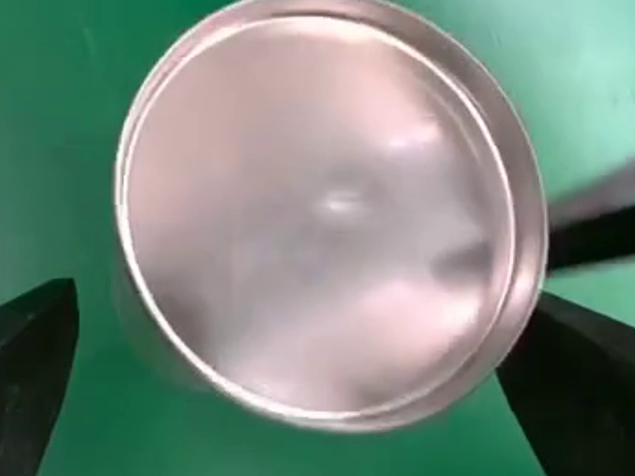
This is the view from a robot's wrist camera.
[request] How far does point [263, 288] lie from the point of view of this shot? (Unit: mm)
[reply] 88 mm
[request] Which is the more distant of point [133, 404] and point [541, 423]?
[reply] point [133, 404]
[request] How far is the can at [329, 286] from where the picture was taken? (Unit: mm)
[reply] 91 mm
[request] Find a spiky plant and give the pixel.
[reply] no spiky plant in view
